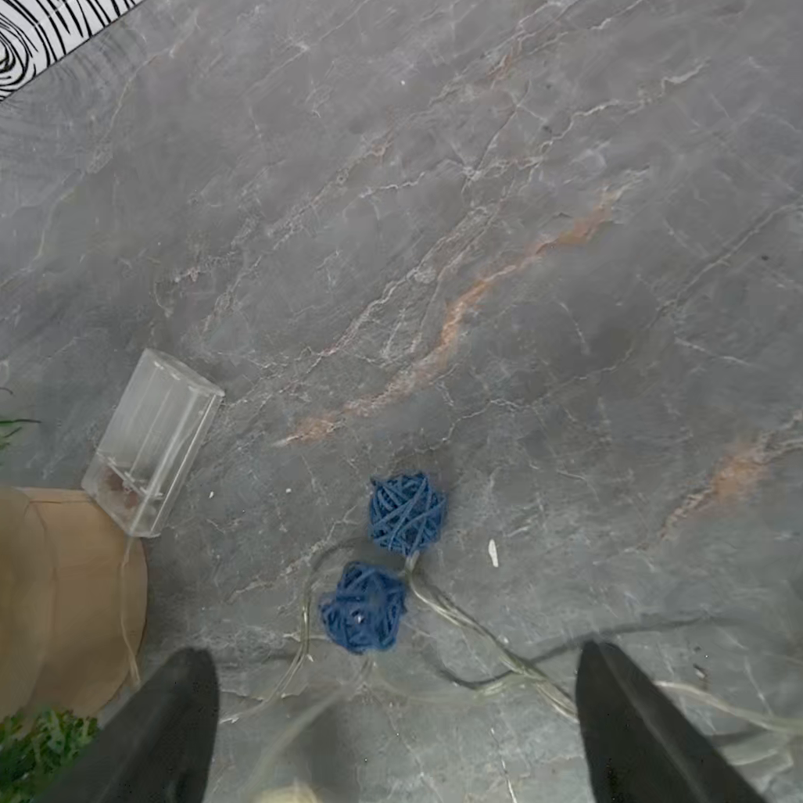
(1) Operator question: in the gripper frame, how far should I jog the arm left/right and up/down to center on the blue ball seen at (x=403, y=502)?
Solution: right by 0.1 inches, down by 1.5 inches
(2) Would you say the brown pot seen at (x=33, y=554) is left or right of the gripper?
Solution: left
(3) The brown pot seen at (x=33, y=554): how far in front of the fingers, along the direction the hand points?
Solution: around 4.5 inches
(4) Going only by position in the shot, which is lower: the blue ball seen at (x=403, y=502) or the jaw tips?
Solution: the jaw tips
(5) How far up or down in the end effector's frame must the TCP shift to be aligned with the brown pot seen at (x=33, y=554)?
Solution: down by 3.4 inches
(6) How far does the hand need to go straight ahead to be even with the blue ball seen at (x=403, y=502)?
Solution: around 3.5 inches
